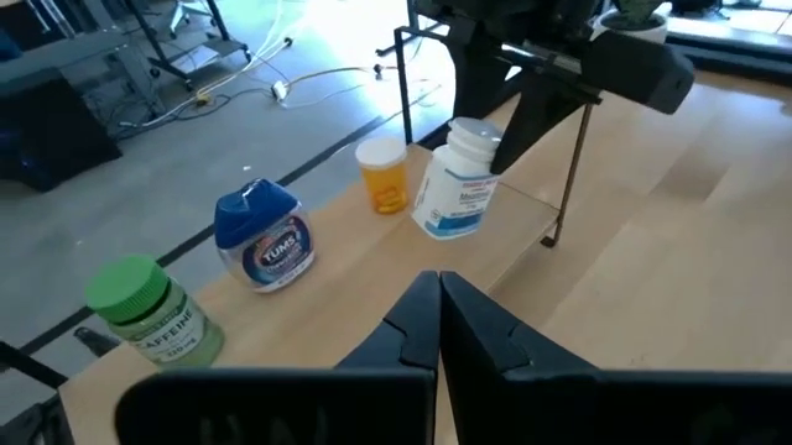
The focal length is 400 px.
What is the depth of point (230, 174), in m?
1.987
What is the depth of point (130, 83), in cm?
259.2
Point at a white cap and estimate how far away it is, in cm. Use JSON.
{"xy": [381, 151], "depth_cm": 36.4}
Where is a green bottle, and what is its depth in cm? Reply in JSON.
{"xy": [141, 308], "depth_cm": 23.3}
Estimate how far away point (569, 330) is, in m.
0.337
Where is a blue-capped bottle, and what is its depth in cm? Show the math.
Position in the image: (264, 235)
Edge pixels: (220, 257), (305, 215)
Apparent size = √((305 − 220)² + (257 − 215)²) = 95 px
Real size ≈ 6.6 cm
Depth = focal length × real size / apparent size = 400 × 6.6 / 95 = 27.8 cm
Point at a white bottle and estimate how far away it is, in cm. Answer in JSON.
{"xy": [457, 186], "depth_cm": 27.9}
